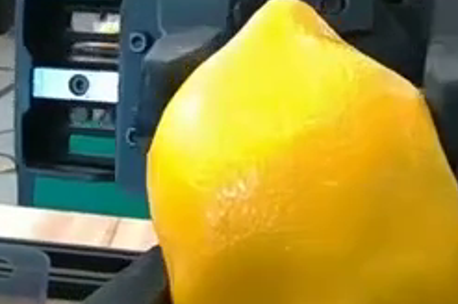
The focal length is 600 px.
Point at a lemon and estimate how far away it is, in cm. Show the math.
Position in the image: (308, 212)
Edges: (165, 257), (457, 188)
Apparent size = √((457 - 165)² + (257 - 188)²) = 300 px
Physical size ≈ 4.1 cm
Distance from the camera = focal length × physical size / apparent size = 600 × 4.1 / 300 = 8.2 cm
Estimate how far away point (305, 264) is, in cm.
7.6
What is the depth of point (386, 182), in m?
0.077
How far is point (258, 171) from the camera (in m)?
0.076
